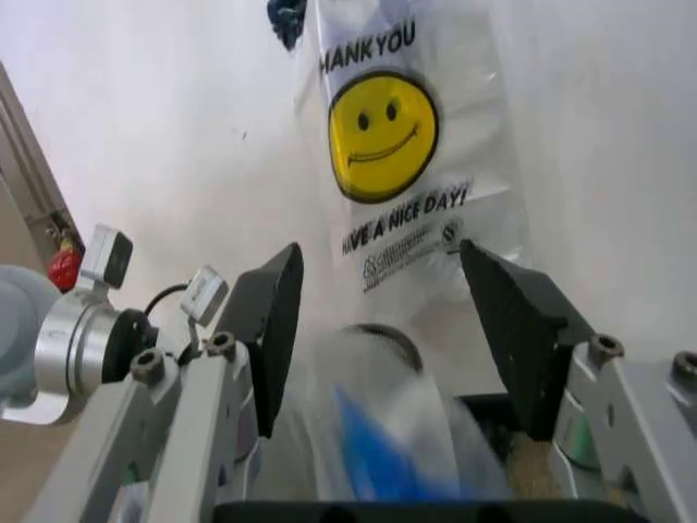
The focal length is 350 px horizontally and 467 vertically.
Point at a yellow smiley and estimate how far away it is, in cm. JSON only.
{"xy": [383, 120], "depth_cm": 43.4}
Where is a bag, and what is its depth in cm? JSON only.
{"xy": [400, 100], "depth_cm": 43.8}
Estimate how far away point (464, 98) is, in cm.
41.3
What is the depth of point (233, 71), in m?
0.545
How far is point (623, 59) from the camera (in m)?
0.365
